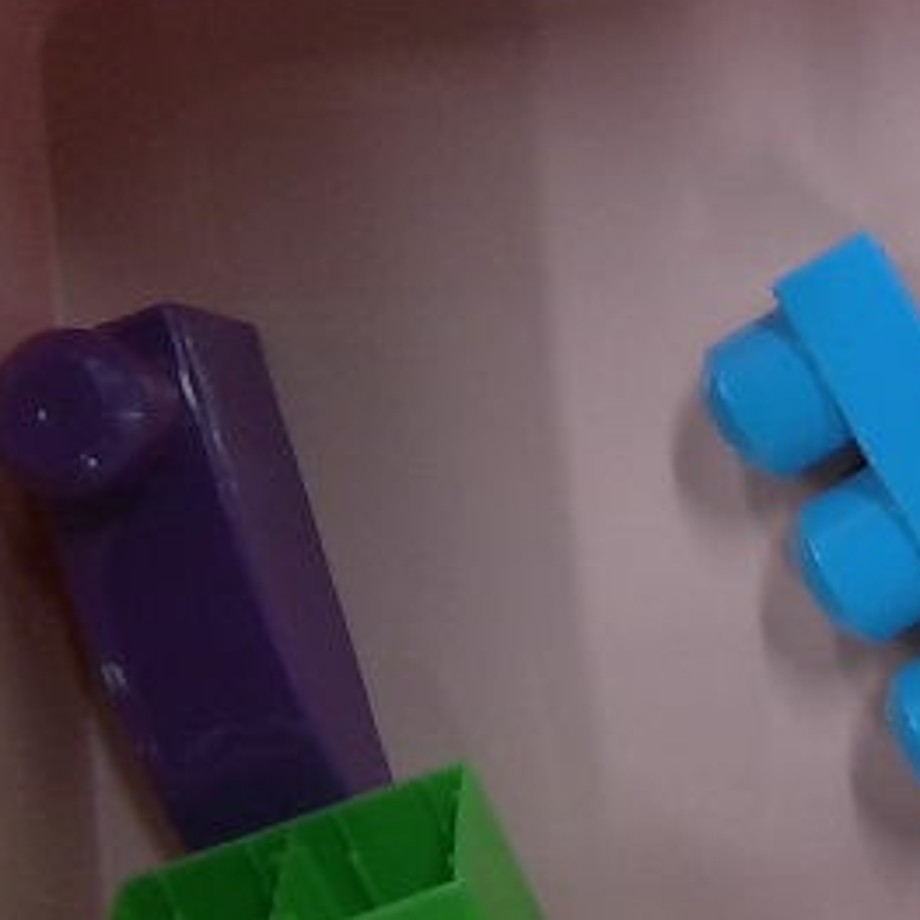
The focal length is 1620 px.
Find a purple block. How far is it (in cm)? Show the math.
Pixel: (141, 421)
Edges: (105, 328), (259, 826)
Size in pixels = √((259 − 105)² + (826 − 328)²) = 521 px
Physical size ≈ 8.7 cm
Depth = focal length × physical size / size in pixels = 1620 × 8.7 / 521 = 27.1 cm
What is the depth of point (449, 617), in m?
0.30
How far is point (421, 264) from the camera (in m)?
0.31
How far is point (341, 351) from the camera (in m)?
0.31
